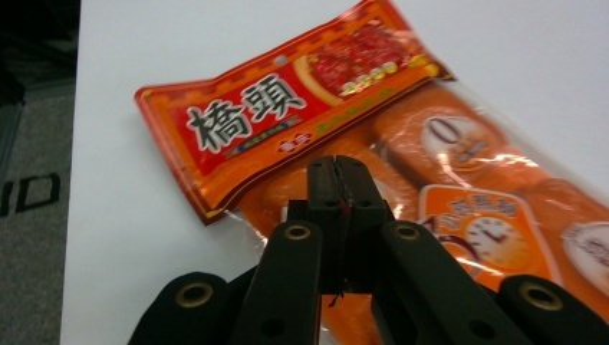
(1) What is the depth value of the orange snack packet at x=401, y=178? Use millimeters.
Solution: 149 millimeters or so.
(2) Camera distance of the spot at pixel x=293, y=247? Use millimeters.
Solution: Estimated at 63 millimeters.
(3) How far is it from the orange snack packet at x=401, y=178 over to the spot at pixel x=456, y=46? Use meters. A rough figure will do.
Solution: They're about 0.15 meters apart.
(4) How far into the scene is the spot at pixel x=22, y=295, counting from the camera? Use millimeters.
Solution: The spot at pixel x=22, y=295 sits about 782 millimeters away.
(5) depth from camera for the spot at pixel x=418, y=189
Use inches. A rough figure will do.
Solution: Depth: 6 inches.
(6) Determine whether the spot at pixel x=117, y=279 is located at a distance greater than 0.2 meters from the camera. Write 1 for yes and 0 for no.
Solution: 0
